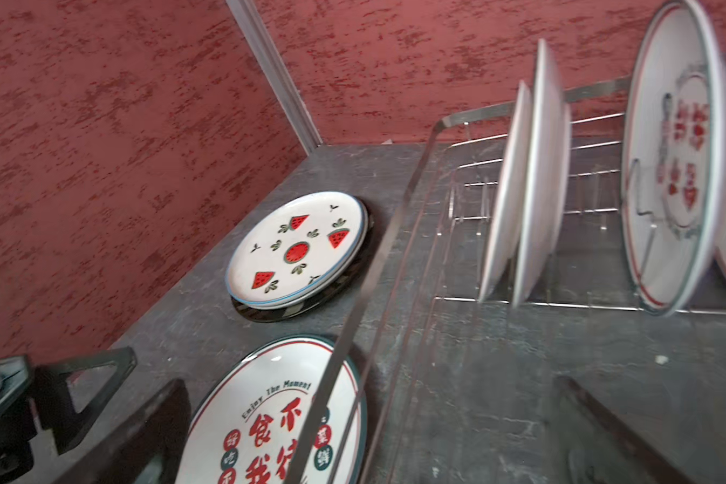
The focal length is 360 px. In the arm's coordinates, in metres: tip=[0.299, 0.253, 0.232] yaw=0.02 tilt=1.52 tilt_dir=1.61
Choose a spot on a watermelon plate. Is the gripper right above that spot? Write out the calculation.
Watermelon plate: pixel (296, 252)
Spot straight below the gripper: below the image
Offset right in the image ≈ -0.171 m
Offset up in the image ≈ 0.345 m
Image right, in the arm's axes = (cos(yaw), sin(yaw)) = (cos(0.02), sin(0.02)) = (1.000, 0.020)
Image up, in the arm's axes = (-sin(yaw), cos(yaw)) = (-0.020, 1.000)
Move = offset right × image right + offset up × image up = -0.171 × (1.000, 0.020) + 0.345 × (-0.020, 1.000) = (-0.178, 0.342) m
Target = tip + move = (0.299, 0.253) + (-0.178, 0.342) = (0.121, 0.595) m
Distance to move = √((-0.178)² + 0.342²) = 0.386 m
Lined up (within 0.02 m)? 0.386 ≥ 0.02, so no
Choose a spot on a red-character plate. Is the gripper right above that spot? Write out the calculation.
Red-character plate: pixel (265, 439)
Spot straight below the gripper: below the image
Offset right in the image ≈ -0.182 m
Offset up in the image ≈ 0.128 m
Image right, in the arm's axes = (cos(yaw), sin(yaw)) = (cos(0.02), sin(0.02)) = (1.000, 0.020)
Image up, in the arm's axes = (-sin(yaw), cos(yaw)) = (-0.020, 1.000)
Move = offset right × image right + offset up × image up = -0.182 × (1.000, 0.020) + 0.128 × (-0.020, 1.000) = (-0.185, 0.124) m
Target = tip + move = (0.299, 0.253) + (-0.185, 0.124) = (0.114, 0.377) m
Distance to move = √((-0.185)² + 0.124²) = 0.223 m
Lined up (within 0.02 m)? 0.223 ≥ 0.02, so no
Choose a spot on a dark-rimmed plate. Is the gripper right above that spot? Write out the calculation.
Dark-rimmed plate: pixel (299, 308)
Spot straight below the gripper: below the image
Offset right in the image ≈ -0.157 m
Offset up in the image ≈ 0.250 m
Image right, in the arm's axes = (cos(yaw), sin(yaw)) = (cos(0.02), sin(0.02)) = (1.000, 0.020)
Image up, in the arm's axes = (-sin(yaw), cos(yaw)) = (-0.020, 1.000)
Move = offset right × image right + offset up × image up = -0.157 × (1.000, 0.020) + 0.250 × (-0.020, 1.000) = (-0.162, 0.247) m
Target = tip + move = (0.299, 0.253) + (-0.162, 0.247) = (0.137, 0.500) m
Distance to move = √((-0.162)² + 0.247²) = 0.295 m
Lined up (within 0.02 m)? 0.295 ≥ 0.02, so no
